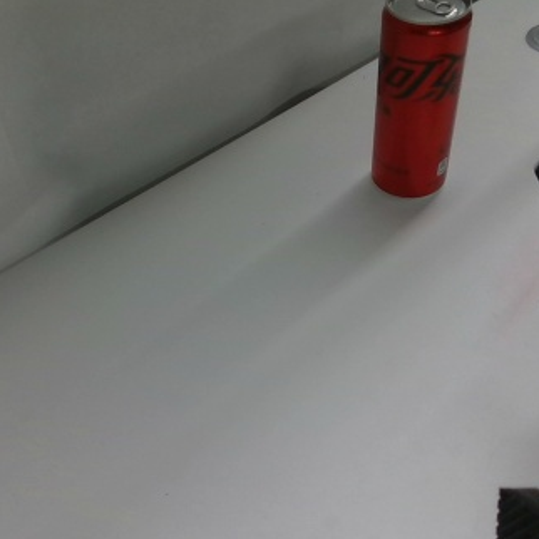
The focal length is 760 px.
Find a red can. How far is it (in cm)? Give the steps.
Pixel: (424, 89)
Endpoints: (376, 86), (458, 92)
Size in pixels = √((458 − 376)² + (92 − 86)²) = 82 px
Physical size ≈ 5.1 cm
Distance = focal length × physical size / size in pixels = 760 × 5.1 / 82 = 47.3 cm
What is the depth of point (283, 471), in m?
0.41
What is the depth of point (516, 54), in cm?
61.5
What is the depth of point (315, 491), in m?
0.40
